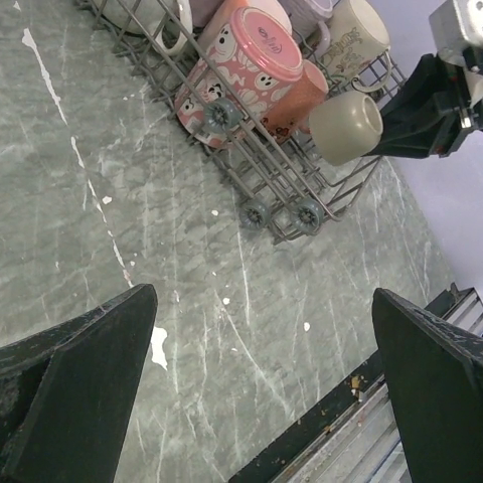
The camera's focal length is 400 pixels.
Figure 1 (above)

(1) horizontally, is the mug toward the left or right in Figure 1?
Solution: Right.
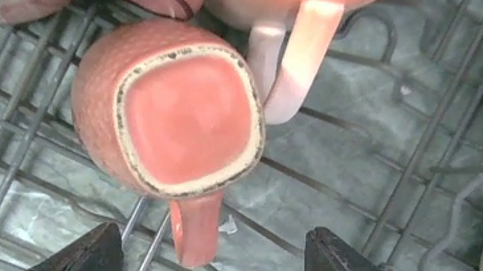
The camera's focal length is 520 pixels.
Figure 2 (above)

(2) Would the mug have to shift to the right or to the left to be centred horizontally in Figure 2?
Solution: Right.
